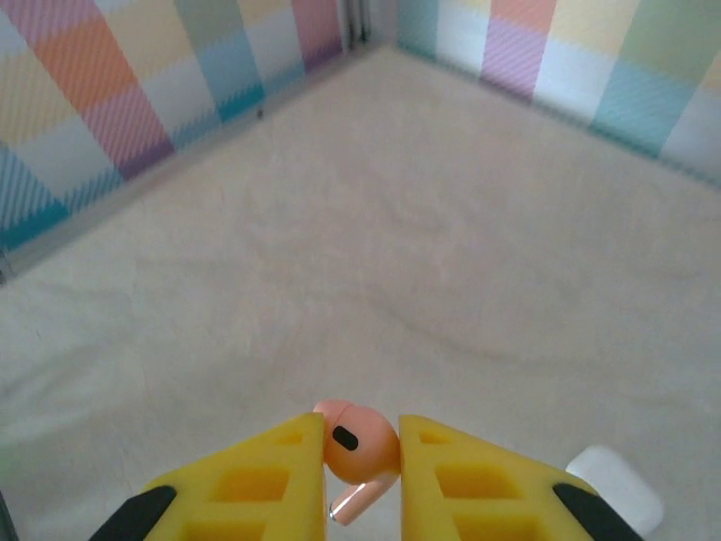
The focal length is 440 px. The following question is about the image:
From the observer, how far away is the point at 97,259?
1.678 ft

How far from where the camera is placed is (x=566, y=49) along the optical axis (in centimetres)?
53.2

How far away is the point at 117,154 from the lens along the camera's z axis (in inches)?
24.49

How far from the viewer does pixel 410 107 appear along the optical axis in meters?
0.61

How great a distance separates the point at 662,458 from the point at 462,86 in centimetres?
50.8

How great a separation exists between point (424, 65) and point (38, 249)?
1.928 feet

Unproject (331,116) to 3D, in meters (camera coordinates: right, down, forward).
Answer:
(-0.033, -0.218, 0.619)

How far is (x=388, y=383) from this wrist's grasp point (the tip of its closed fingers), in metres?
0.31

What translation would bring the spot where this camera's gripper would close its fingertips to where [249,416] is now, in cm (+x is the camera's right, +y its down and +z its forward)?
(-9.4, 9.1, 29.4)

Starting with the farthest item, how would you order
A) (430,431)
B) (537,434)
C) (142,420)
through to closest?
(142,420), (537,434), (430,431)

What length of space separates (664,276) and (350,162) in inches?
14.23

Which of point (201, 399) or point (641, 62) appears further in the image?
point (641, 62)

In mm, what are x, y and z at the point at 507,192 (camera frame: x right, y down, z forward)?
(174, -91, 504)

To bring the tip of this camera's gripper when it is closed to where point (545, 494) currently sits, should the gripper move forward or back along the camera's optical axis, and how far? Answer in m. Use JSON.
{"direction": "back", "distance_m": 0.033}

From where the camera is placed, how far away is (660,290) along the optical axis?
0.41 meters

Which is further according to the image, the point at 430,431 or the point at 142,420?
the point at 142,420

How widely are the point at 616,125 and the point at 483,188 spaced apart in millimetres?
194

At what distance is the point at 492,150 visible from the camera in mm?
546

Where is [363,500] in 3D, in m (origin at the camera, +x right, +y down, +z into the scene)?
(0.002, 0.053, 0.103)

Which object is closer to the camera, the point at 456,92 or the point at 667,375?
the point at 667,375

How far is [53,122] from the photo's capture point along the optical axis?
1.782ft

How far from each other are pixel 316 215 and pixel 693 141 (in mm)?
428

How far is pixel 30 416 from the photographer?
0.41 m

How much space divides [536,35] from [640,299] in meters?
0.35

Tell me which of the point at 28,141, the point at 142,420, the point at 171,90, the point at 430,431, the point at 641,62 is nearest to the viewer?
the point at 430,431

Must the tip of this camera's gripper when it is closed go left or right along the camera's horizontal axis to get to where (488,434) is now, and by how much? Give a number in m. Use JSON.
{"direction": "right", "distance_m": 0.106}

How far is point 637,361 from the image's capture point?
1.240 ft
